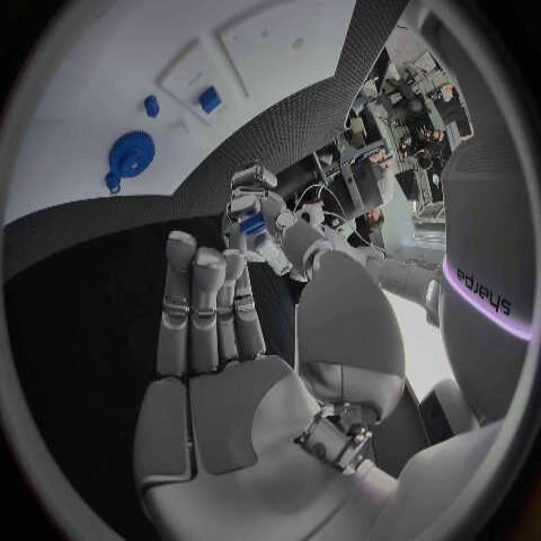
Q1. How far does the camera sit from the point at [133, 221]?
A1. The depth is 25.4 cm.

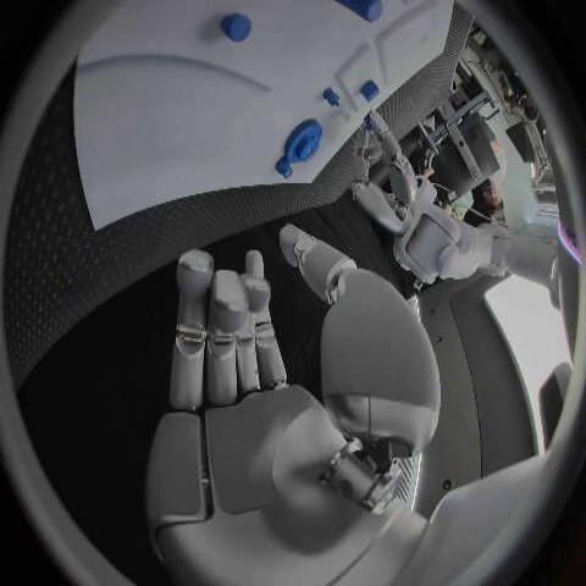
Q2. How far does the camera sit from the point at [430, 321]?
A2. The depth is 221.4 cm.

